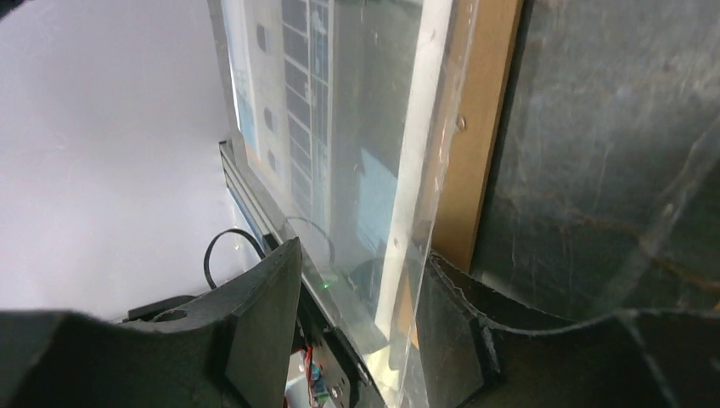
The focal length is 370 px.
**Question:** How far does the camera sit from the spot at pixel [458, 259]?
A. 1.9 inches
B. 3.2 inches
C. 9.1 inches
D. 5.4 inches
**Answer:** D. 5.4 inches

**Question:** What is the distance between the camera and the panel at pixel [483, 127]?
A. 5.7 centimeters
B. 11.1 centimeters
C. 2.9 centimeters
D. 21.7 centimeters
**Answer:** B. 11.1 centimeters

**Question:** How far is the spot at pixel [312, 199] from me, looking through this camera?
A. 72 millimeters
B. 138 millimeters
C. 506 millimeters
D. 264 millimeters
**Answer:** D. 264 millimeters

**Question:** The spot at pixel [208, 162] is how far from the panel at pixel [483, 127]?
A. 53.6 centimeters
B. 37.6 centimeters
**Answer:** A. 53.6 centimeters

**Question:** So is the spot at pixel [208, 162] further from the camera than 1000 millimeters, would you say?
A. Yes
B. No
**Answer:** B. No

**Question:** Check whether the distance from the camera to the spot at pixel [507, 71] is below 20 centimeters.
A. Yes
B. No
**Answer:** A. Yes

